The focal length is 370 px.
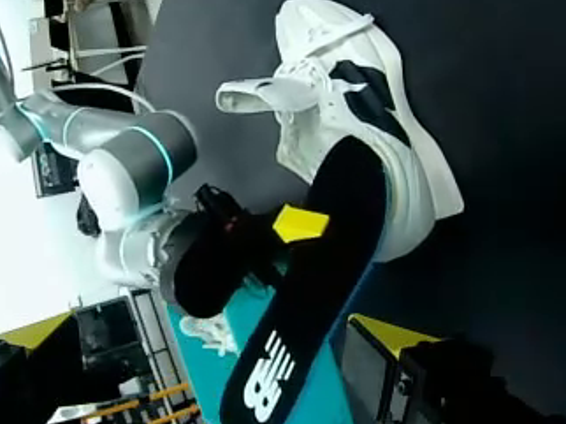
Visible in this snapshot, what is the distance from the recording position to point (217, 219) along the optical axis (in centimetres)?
33.8

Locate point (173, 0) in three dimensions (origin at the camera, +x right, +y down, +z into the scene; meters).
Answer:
(-0.227, -0.465, 0.697)

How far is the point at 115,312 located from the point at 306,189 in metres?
2.51

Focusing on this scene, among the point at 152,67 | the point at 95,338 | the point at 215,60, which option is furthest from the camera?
the point at 95,338

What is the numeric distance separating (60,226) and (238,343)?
9.949 feet

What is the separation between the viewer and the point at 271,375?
211 millimetres

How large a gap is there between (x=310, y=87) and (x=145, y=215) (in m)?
0.26

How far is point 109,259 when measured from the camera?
46.2 centimetres

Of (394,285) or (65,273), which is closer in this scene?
(394,285)

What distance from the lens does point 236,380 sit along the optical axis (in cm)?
22.3

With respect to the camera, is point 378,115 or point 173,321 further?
point 173,321

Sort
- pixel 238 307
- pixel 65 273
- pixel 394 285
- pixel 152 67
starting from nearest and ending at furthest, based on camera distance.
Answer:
1. pixel 394 285
2. pixel 238 307
3. pixel 152 67
4. pixel 65 273

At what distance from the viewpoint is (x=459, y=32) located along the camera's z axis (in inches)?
10.49

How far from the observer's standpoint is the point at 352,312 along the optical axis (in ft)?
1.57

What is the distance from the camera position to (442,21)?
0.28m

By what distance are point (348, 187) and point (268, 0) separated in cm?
32.0

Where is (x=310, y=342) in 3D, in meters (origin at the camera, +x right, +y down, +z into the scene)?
(0.018, 0.078, 0.214)

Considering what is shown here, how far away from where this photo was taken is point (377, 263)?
16.69 inches

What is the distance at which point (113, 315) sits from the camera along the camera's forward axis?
2.50m

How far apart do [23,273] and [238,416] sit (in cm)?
321.8

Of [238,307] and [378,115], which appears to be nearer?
[378,115]

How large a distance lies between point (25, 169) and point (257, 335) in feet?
11.26

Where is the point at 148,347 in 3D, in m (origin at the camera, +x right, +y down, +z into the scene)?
(-0.949, 1.020, 2.488)
